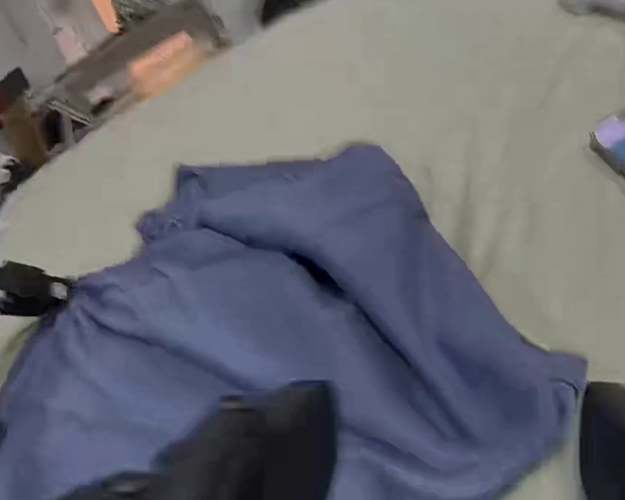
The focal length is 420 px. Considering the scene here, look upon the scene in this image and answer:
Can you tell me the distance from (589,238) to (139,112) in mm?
1020

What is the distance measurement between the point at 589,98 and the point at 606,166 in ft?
0.286

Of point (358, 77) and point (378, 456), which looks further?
point (358, 77)

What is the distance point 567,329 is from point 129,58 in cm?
185.8

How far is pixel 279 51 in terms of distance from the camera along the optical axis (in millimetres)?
743

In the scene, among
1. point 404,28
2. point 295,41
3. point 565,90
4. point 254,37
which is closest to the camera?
point 565,90

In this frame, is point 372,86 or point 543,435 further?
point 372,86

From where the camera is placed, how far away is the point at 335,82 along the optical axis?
19.67 inches

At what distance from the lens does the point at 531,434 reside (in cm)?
14.2

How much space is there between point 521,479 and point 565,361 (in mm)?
55

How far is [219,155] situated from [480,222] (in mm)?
355

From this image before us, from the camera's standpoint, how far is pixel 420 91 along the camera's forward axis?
0.382 m

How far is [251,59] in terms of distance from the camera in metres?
0.801

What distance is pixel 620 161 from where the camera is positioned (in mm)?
198

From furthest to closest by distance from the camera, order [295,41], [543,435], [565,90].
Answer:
[295,41], [565,90], [543,435]

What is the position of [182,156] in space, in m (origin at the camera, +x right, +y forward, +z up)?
(-0.186, 0.567, 0.122)

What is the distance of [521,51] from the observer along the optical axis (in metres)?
0.350

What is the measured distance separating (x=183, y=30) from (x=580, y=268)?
177.9cm

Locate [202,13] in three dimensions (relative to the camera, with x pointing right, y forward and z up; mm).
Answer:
(-496, 1489, 894)

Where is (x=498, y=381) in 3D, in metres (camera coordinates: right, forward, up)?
(0.073, 0.156, -0.056)

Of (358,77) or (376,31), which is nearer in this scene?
(358,77)

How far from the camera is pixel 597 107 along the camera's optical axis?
24.7cm

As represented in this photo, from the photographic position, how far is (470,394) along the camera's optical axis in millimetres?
162
